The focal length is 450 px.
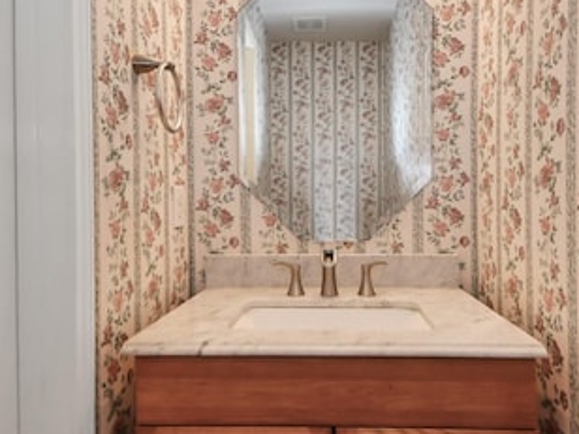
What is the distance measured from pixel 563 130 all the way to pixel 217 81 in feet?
3.04

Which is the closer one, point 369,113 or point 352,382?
point 352,382

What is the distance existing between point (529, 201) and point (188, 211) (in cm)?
91

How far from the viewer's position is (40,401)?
2.46 ft

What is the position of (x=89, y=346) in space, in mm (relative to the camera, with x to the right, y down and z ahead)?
(-331, 217, 781)

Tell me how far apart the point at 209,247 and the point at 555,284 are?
909 millimetres

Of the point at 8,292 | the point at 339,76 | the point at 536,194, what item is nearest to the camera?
the point at 8,292

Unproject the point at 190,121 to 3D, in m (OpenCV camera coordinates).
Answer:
(-0.29, -0.28, 1.35)

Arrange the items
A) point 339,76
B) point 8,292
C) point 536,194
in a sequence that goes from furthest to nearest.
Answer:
point 339,76
point 536,194
point 8,292

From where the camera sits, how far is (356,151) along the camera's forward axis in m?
1.31

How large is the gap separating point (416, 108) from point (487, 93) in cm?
20

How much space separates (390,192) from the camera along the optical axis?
1.31 meters

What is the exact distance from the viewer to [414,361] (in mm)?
798

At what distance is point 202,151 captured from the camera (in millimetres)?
1356

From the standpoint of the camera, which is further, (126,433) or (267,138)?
(267,138)

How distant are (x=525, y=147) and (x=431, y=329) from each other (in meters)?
0.47

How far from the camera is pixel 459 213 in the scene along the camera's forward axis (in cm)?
130

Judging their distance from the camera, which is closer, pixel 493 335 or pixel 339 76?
pixel 493 335

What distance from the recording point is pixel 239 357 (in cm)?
83

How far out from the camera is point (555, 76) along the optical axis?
0.87 metres

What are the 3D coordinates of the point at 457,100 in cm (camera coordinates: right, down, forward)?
(50, -34, 129)

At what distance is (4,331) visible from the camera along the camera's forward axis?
2.42 ft

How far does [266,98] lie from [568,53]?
780mm
